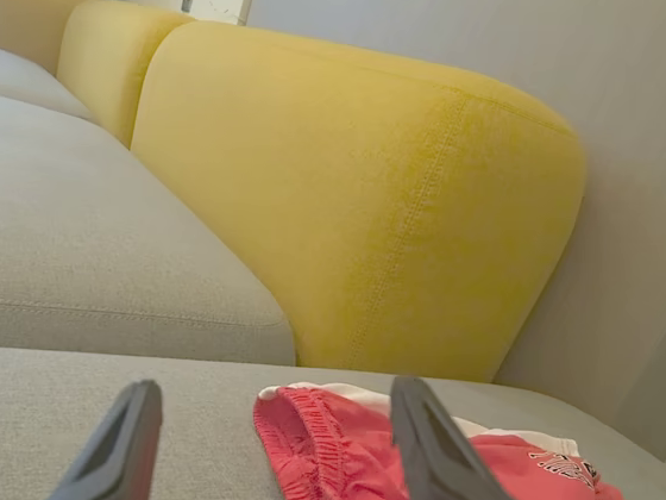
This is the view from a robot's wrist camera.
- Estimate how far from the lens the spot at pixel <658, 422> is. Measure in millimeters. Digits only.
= 847
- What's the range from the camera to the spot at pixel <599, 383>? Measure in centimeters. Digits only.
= 79.1
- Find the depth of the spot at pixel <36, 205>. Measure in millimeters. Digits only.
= 686
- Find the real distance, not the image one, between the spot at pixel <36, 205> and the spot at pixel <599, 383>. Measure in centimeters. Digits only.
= 75.9
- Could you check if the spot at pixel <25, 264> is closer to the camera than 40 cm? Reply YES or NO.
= NO
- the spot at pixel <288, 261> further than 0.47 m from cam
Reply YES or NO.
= YES
